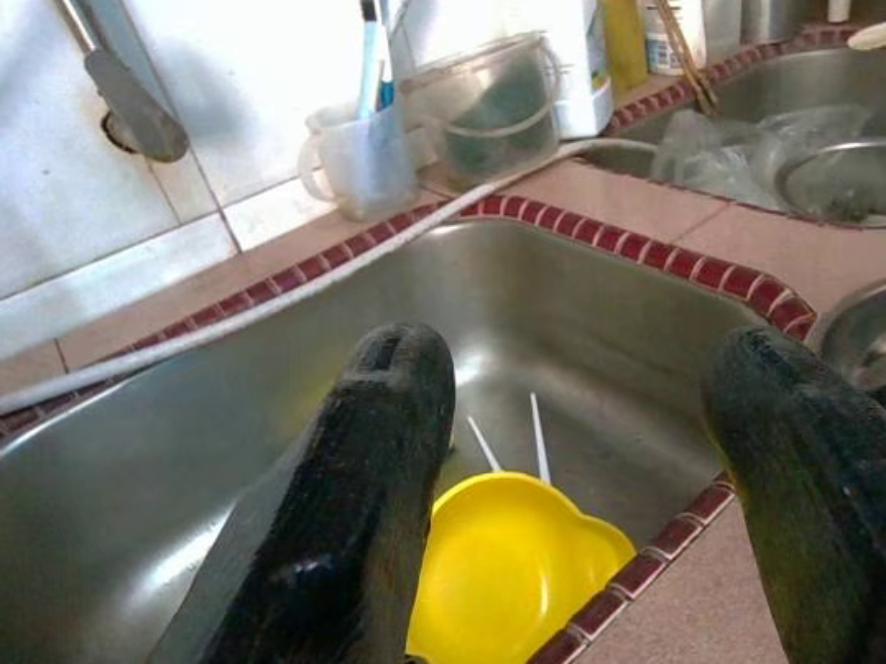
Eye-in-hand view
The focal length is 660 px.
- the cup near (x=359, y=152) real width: 8.6 centimeters.
